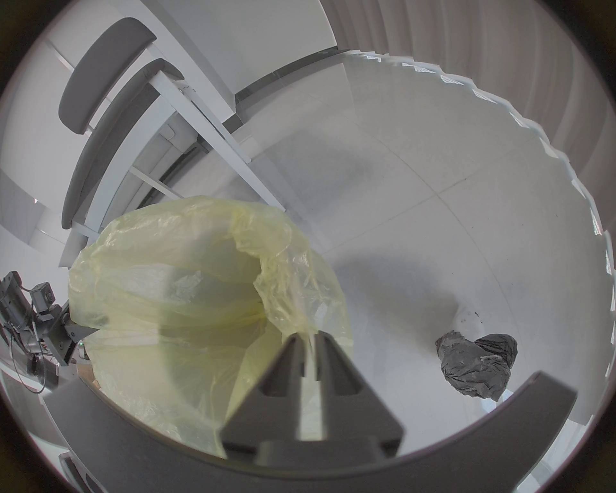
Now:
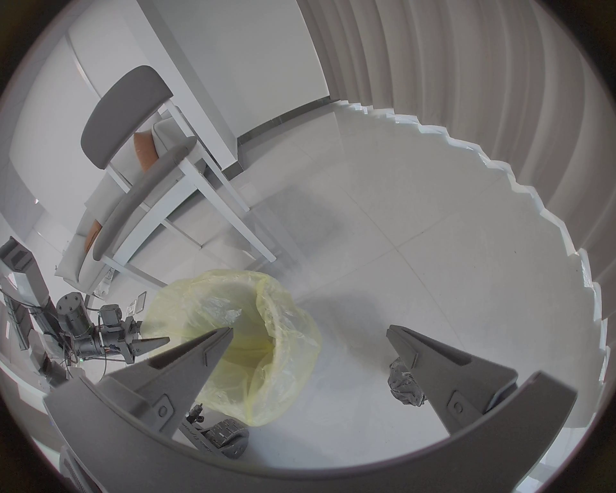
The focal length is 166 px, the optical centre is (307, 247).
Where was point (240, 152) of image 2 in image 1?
[239, 109]
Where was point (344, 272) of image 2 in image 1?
[374, 222]
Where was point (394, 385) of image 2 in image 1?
[457, 372]
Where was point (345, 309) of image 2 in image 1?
[379, 268]
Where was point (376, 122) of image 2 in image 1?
[393, 69]
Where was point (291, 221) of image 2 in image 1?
[302, 167]
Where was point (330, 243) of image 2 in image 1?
[354, 188]
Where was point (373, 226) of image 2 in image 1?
[406, 169]
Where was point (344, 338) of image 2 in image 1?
[378, 306]
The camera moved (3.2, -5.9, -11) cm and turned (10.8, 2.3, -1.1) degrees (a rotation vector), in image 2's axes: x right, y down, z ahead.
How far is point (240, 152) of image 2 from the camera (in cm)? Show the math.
In image 1: (239, 109)
Lens distortion: too large to triangulate
Estimated depth ≈ 143.1 cm
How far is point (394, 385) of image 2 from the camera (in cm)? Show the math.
In image 1: (457, 372)
Lens distortion: too large to triangulate
Estimated depth ≈ 22.2 cm
